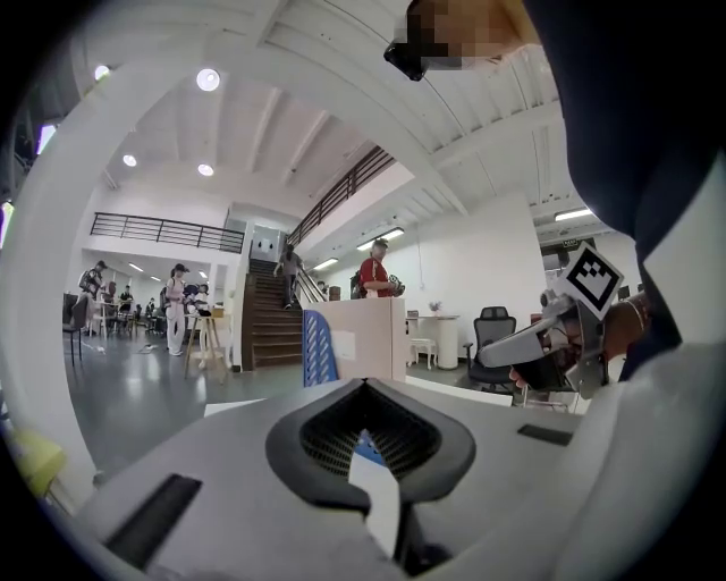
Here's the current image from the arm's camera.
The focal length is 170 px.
distance the folder seen at (322,359) to the point at (351,260) (meters) = 4.63
camera range to the point at (461,145) (meters) = 1.35
d(the point at (490,278), the point at (267,314)) (meters) = 4.06
viewer distance to the point at (267,314) (meters) = 3.24
shallower of the point at (490,278) and the folder seen at (322,359) = folder seen at (322,359)
Euclidean the point at (471,370)–the point at (422,266) (meters) = 2.03
distance from the point at (266,327) to the point at (461,145) (meters) = 3.92
measured depth of the point at (422,266) (meters) = 3.12
